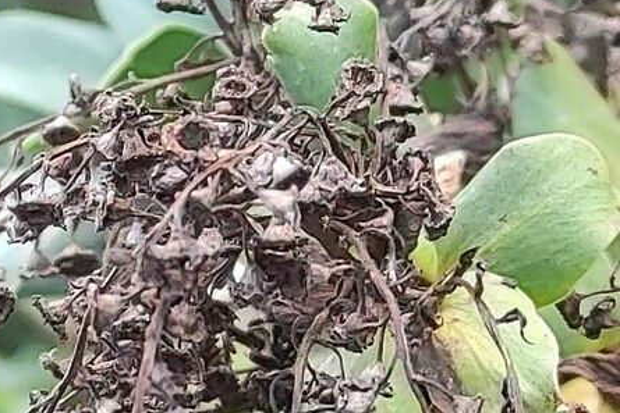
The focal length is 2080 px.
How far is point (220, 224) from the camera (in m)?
0.212
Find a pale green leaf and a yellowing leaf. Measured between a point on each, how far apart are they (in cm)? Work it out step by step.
Pale green leaf: at (532, 216), depth: about 23.4 cm
Yellowing leaf: at (491, 366), depth: about 22.7 cm
Offset in the image plane: about 1.8 cm
Depth offset = 23.4 - 22.7 = 0.7 cm
Total distance = sqrt(offset in the image plane^2 + depth offset^2) = sqrt(1.8^2 + 0.7^2) = 1.9 cm
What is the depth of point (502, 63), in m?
0.277
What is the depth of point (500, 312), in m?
0.228
